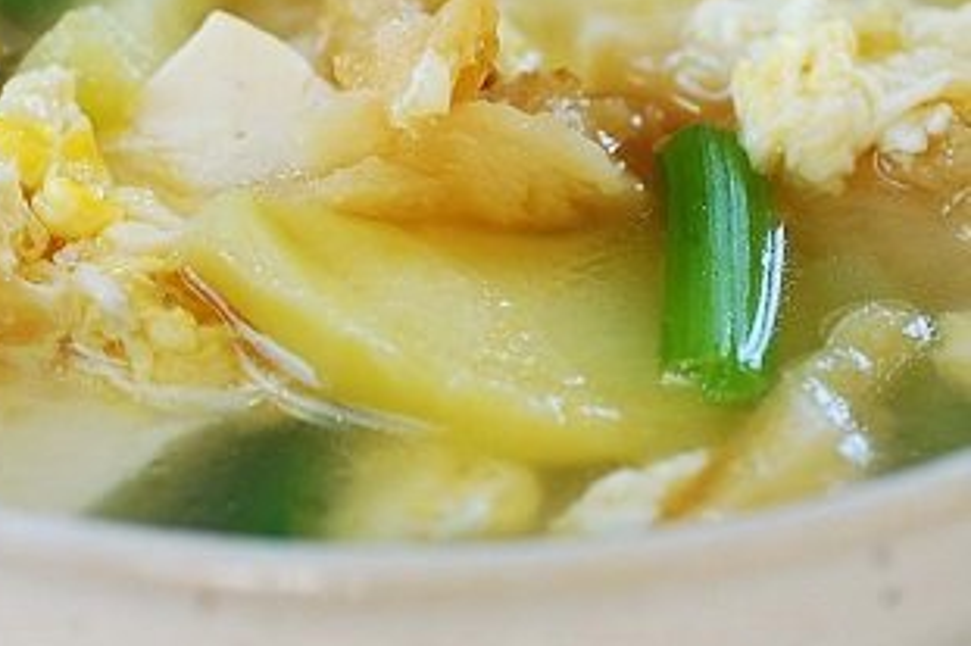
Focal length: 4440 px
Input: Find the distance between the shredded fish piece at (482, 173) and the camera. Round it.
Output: ~34 centimetres
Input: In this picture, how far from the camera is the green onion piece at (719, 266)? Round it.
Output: ~34 centimetres
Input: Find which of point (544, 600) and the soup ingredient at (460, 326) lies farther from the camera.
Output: the soup ingredient at (460, 326)
